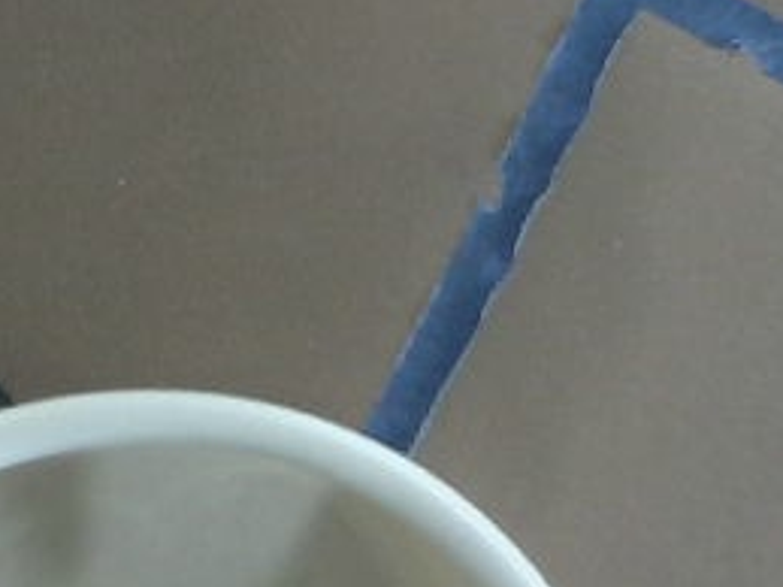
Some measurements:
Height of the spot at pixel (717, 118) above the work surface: 0.0 cm
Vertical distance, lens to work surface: 22.6 cm
